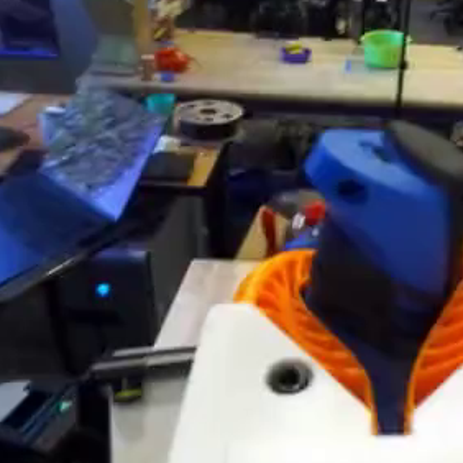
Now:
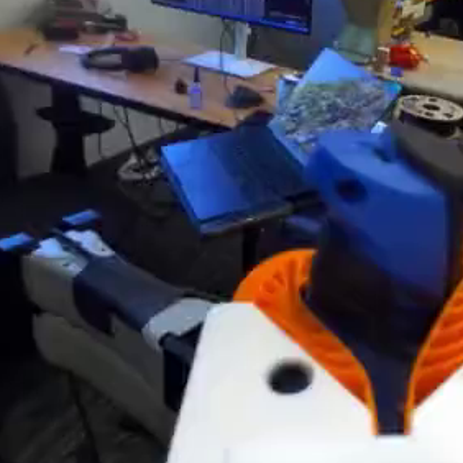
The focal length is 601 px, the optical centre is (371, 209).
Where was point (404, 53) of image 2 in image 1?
[170, 56]
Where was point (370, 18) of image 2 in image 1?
[125, 27]
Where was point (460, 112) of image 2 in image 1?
[238, 110]
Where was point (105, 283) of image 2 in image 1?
out of view
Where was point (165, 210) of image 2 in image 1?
out of view
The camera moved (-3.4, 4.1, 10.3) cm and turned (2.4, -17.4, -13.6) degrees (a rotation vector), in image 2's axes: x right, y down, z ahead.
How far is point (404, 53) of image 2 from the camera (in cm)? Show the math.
Match in image 1: (170, 56)
Lens distortion: small
Corrected for the turn = (170, 56) rotated by (-2.4, 17.4, 13.6) degrees = (395, 69)
Parallax in y = 69 - 53 = 16 px
Pixels from centre = 69 - 209 = -140 px
Depth = (focal length * move down - pixels from centre * move ahead) / parallax = (601 * 4.1 - (-140) * 10.3) / 16 = (2464.1 - (-1442)) / 16 = 3906.1 / 16 = 244.1 cm
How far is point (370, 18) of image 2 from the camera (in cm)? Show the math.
Match in image 1: (125, 27)
Lens distortion: small
Corrected for the turn = (125, 27) rotated by (-2.4, 17.4, 13.6) degrees = (362, 36)
Parallax in y = 36 - 18 = 18 px
Pixels from centre = 36 - 209 = -173 px
Depth = (focal length * move down - pixels from centre * move ahead) / parallax = (601 * 4.1 - (-173) * 10.3) / 18 = (2464.1 - (-1781.9)) / 18 = 4246 / 18 = 235.9 cm
